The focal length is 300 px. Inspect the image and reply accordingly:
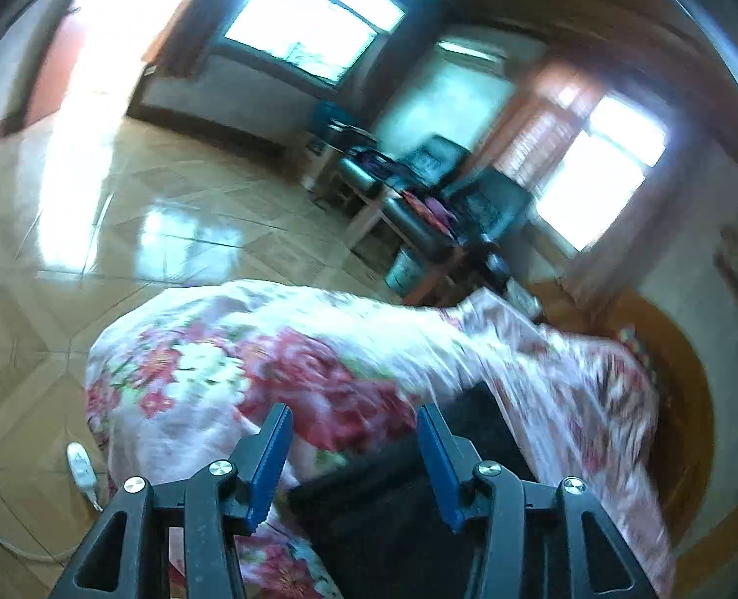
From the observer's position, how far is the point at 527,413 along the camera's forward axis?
34.6 centimetres

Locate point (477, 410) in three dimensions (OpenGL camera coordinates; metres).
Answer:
(0.092, -0.091, -0.230)

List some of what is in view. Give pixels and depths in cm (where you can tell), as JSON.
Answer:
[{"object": "floral bedspread", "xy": [203, 374], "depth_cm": 16.0}, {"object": "tiled floor", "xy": [139, 221], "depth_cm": 94.1}, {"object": "white power strip", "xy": [80, 470]}, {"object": "black pants", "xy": [391, 521]}, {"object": "cluttered bench", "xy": [410, 216], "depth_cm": 172.6}]

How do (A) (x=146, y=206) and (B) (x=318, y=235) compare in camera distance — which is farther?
(B) (x=318, y=235)

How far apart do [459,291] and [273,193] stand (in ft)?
4.735

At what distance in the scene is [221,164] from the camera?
6.146 feet

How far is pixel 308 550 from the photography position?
0.391 ft

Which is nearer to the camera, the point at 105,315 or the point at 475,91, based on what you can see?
the point at 105,315

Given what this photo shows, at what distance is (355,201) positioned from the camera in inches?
97.50

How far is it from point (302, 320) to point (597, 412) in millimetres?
736

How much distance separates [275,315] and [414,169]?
2.429 m

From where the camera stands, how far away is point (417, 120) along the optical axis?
2.597 m

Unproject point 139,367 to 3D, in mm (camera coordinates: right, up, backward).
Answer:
(-141, -38, -144)

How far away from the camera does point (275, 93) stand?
2355 millimetres

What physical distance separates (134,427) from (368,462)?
13.7cm

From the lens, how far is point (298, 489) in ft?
0.452

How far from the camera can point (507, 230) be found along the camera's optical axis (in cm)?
185.3

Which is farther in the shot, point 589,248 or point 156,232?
point 589,248
